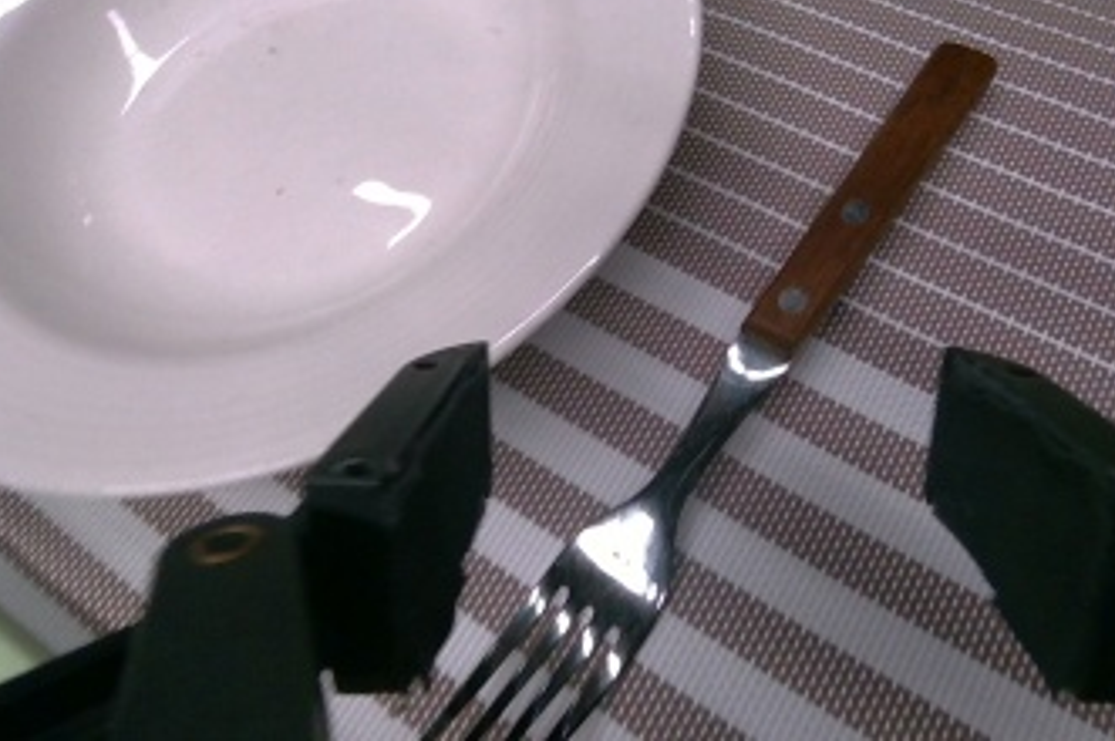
Q1. Which is safer from a crop that removes the bottom part of the photo, the brown wooden handle located at (820,267) or the fork located at (577,631)?
A1. the brown wooden handle

Q2. If the brown wooden handle located at (820,267) and the fork located at (577,631) swapped places, would the brown wooden handle located at (820,267) end up farther left in the picture?
A2. yes

Q3. Within the frame, could more equal-width items be lined up side by side to the left of the brown wooden handle located at (820,267) than to its right?
A3. yes

